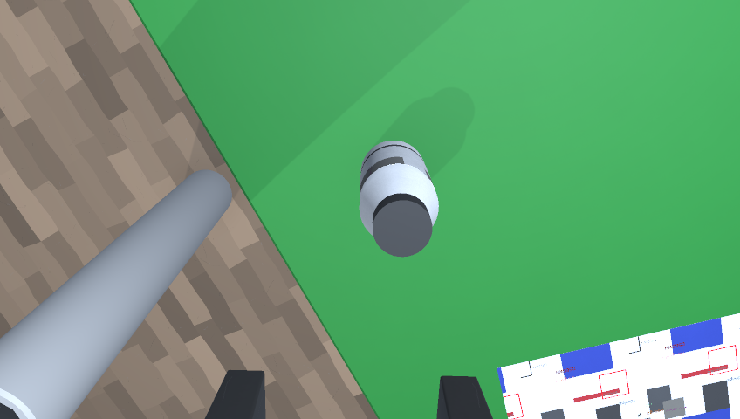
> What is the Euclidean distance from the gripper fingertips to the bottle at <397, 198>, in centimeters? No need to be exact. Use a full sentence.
The separation between the fingertips and the bottle at <397, 198> measures 20 centimeters.
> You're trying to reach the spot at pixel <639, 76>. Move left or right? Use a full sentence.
To reach the spot at pixel <639, 76>, the hand has to go right.
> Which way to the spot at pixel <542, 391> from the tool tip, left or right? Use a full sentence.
Relative to the end effector, the spot at pixel <542, 391> falls on the right.
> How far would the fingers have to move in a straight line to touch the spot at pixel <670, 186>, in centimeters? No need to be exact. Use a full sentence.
Measured from the fingertips, the spot at pixel <670, 186> is 38 centimeters away.
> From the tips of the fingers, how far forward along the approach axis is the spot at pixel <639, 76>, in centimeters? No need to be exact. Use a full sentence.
Looking down the gripper's axis, the fingertips are behind the spot at pixel <639, 76> by 31 centimeters.
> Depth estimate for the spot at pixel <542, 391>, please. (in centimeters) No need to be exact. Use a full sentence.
In this image, the depth of the spot at pixel <542, 391> is roughly 47 centimeters.
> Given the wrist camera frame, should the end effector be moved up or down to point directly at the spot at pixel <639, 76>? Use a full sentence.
Going by the hand-eye camera, the hand must shift toward the spot at pixel <639, 76> up.
